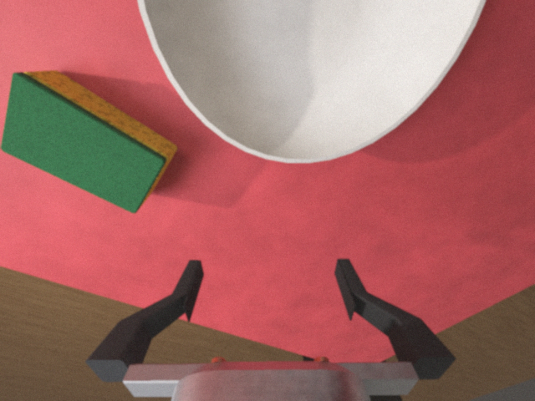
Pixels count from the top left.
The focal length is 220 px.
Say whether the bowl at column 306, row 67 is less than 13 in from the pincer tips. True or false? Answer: true
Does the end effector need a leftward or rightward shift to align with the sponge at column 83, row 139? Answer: Easy: left.
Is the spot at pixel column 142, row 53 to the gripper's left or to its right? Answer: Pretty sure it's left.
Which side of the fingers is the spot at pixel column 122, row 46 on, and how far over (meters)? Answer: 0.098 m to the left, more or less.
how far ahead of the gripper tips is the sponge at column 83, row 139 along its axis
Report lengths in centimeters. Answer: Approx. 5.5 cm.
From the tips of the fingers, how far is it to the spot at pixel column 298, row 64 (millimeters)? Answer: 138 mm in a straight line.
